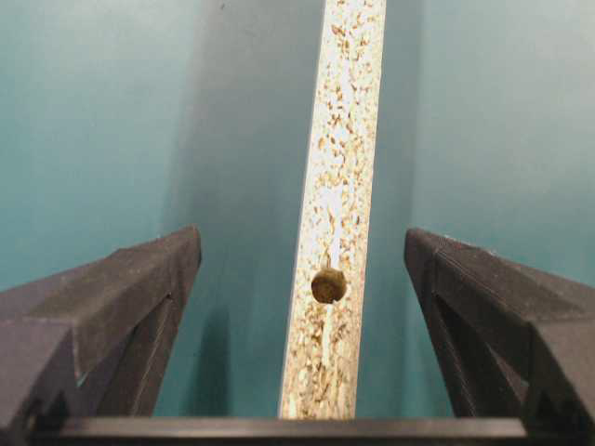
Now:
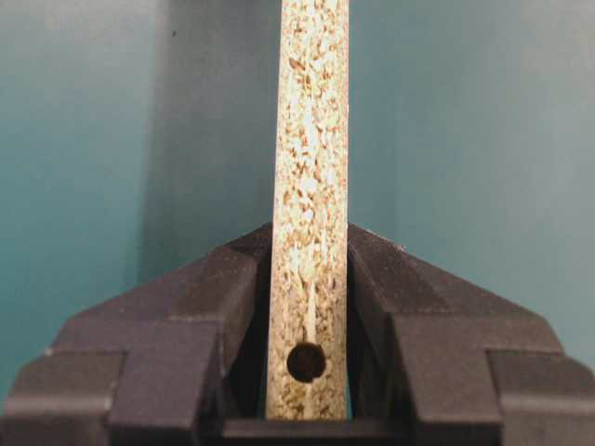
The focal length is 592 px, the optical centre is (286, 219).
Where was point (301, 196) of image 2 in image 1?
[334, 143]
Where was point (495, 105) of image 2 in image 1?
[510, 97]
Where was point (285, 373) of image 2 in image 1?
[309, 293]
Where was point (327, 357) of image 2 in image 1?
[348, 282]
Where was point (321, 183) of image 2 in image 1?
[352, 134]
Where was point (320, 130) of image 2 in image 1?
[354, 88]
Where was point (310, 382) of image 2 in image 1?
[331, 303]
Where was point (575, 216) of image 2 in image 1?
[576, 201]
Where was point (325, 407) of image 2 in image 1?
[343, 324]
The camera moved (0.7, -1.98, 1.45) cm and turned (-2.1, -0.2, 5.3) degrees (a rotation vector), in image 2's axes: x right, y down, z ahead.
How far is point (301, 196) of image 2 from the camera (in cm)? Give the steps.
Match in image 1: (334, 143)
Lens distortion: small
Corrected for the turn = (334, 143) rotated by (2.1, 0.2, -5.3) degrees = (328, 117)
Disparity in y = 117 - 196 = -79 px
Pixels from centre = 117 - 219 = -102 px
Depth = (focal length * move down - pixels from centre * move ahead) / disparity = (592 * (-1.98) - (-102) * 1.45) / (-79) = (-1172.16 - (-147.9)) / (-79) = -1024.26 / (-79) = 13.0 cm
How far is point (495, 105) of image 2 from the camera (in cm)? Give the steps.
Match in image 1: (510, 97)
Lens distortion: small
Corrected for the turn = (510, 97) rotated by (2.1, 0.2, -5.3) degrees = (501, 53)
Disparity in y = 53 - 105 = -52 px
Pixels from centre = 53 - 219 = -166 px
Depth = (focal length * move down - pixels from centre * move ahead) / disparity = (592 * (-1.98) - (-166) * 1.45) / (-52) = (-1172.16 - (-240.7)) / (-52) = -931.46 / (-52) = 17.9 cm
